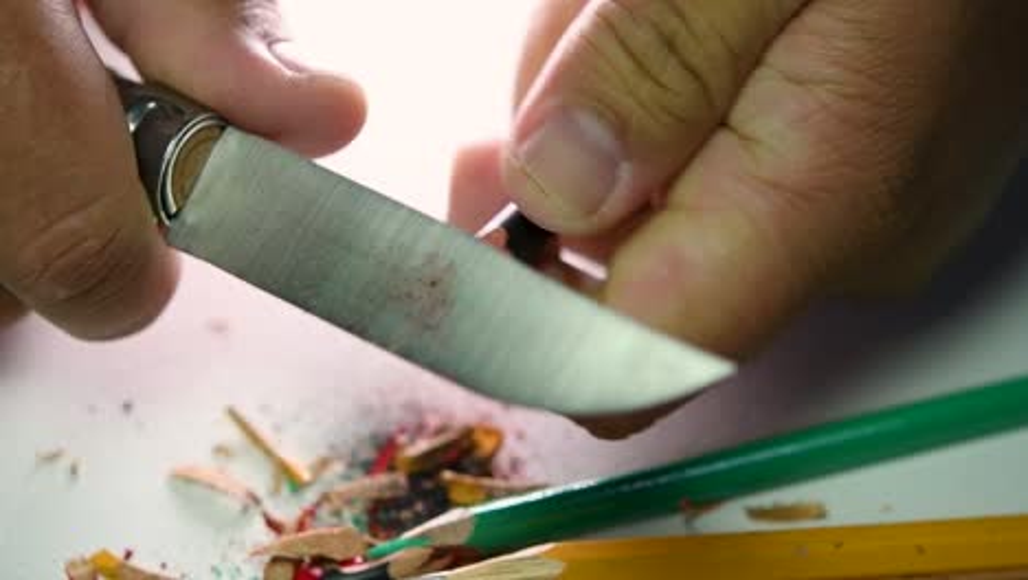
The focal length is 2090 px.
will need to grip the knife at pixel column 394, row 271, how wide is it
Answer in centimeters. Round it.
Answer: ~2 cm
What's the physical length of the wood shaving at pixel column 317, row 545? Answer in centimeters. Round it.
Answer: ~2 cm
